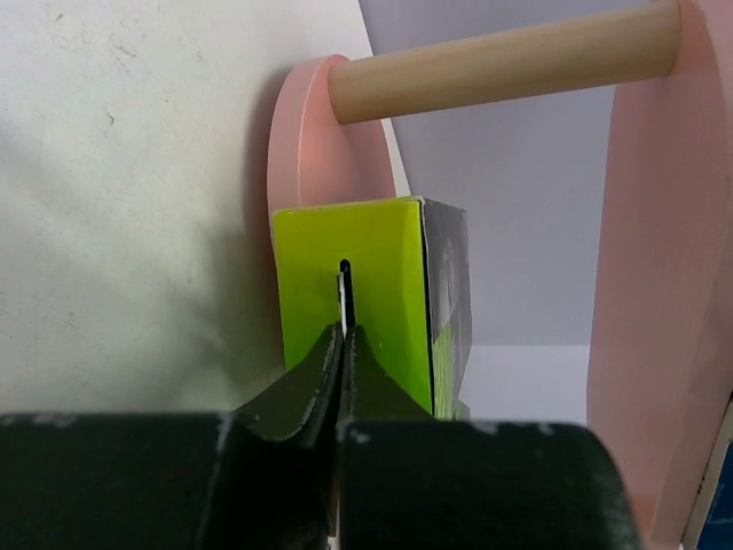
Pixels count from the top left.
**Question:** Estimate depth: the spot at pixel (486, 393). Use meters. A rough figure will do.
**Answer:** 0.84 meters.

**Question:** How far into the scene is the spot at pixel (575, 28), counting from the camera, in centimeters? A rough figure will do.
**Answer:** 19 centimeters.

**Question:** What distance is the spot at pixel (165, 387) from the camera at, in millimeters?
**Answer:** 148 millimeters.

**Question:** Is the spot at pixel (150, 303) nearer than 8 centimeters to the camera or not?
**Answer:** No.

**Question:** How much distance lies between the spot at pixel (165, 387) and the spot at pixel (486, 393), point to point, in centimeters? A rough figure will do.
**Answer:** 78 centimeters.

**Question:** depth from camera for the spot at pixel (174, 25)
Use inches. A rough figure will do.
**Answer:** 6 inches.

